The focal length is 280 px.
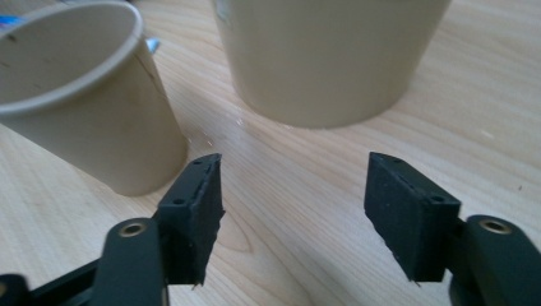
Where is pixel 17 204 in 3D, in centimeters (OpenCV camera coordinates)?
(-15.4, 3.1, 16.8)

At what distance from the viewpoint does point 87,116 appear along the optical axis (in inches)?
4.20

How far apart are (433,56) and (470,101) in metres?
0.048

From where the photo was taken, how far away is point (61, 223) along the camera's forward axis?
15.7 cm

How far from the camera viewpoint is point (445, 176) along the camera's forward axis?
151mm

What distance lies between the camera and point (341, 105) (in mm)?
163

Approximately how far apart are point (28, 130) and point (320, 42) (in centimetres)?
12.5

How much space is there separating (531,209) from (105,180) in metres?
0.220

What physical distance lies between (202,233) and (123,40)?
12.2 cm

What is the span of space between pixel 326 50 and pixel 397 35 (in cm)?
3.5

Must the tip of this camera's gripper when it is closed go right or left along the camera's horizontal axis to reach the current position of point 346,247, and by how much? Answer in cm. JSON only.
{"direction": "right", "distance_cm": 2.9}

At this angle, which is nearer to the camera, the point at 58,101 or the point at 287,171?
the point at 58,101

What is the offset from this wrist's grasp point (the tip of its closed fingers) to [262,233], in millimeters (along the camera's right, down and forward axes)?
(-13, 33, 31)

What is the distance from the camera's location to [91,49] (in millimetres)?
146

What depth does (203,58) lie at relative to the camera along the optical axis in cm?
23.5

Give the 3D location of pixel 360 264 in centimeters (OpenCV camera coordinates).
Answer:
(4.3, 5.2, 13.0)

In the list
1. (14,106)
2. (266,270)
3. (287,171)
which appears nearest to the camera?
(14,106)

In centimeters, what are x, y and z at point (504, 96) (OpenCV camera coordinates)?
(15.4, -3.8, 18.0)

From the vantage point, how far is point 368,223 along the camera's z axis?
14.1 centimetres

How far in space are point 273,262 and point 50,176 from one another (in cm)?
15.5

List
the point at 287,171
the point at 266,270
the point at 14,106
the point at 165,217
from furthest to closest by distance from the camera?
the point at 287,171 → the point at 266,270 → the point at 14,106 → the point at 165,217

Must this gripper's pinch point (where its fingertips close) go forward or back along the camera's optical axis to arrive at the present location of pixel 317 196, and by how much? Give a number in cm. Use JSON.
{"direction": "forward", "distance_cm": 4.0}

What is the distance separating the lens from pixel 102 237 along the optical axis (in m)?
0.150

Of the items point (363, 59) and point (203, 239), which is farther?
point (363, 59)

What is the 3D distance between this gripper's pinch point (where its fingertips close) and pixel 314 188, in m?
0.047

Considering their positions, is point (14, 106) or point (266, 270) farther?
point (266, 270)

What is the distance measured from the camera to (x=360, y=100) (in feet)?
0.534
